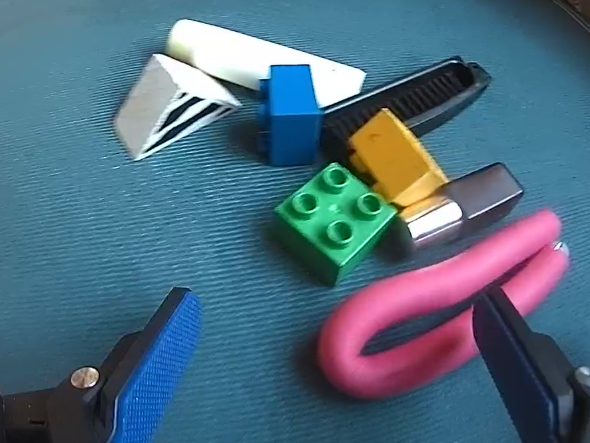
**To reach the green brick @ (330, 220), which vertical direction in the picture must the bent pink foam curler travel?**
up

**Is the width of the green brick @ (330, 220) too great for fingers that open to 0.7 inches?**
yes

